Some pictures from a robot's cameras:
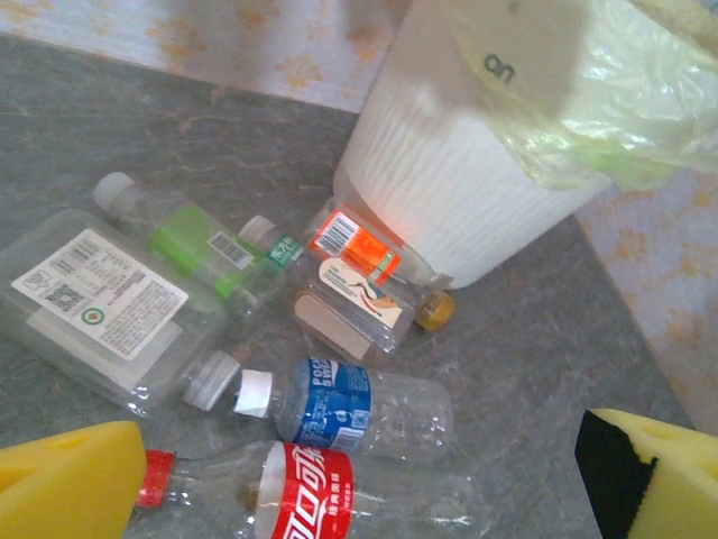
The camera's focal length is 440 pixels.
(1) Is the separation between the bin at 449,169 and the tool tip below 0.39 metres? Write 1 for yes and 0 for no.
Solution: 1
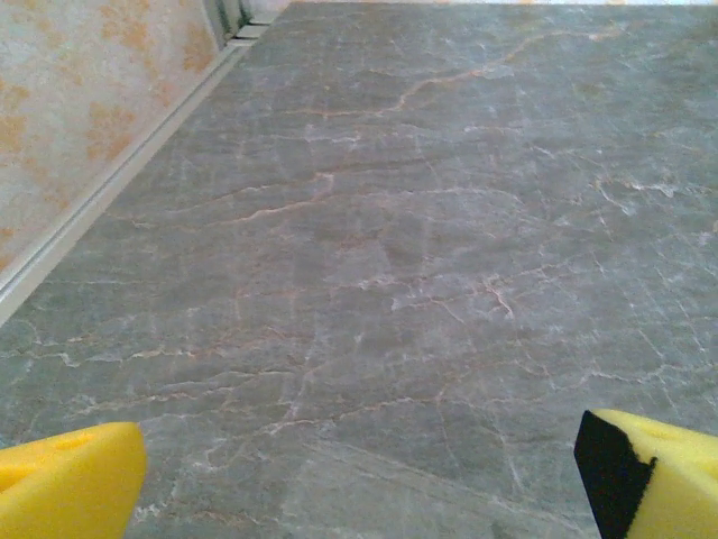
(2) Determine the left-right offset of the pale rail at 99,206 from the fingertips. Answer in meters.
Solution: 0.158 metres left
